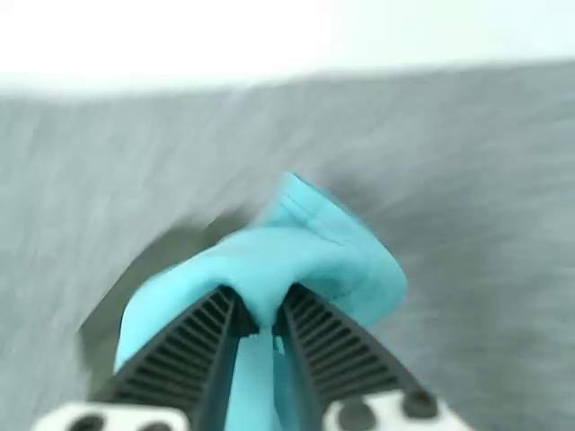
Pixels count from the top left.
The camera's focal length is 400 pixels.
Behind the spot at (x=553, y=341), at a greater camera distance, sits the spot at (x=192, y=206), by 8 centimeters.
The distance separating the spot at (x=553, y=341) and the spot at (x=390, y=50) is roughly 24 centimeters.
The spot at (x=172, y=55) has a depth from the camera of 36 centimeters.
